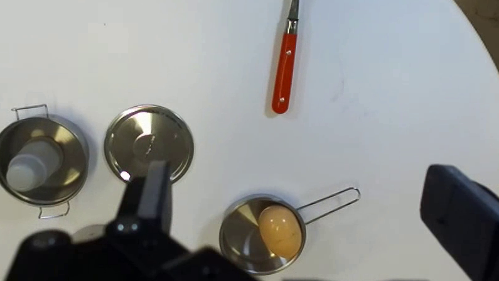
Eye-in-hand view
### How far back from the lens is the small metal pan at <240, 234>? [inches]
20.7 inches.

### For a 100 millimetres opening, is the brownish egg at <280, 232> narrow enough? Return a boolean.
True

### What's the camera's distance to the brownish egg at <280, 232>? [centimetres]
49.8 centimetres.

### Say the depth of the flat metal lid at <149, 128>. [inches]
19.9 inches.

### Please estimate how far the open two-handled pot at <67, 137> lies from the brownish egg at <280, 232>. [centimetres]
25.0 centimetres.

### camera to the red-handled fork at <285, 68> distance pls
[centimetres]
47.9 centimetres.

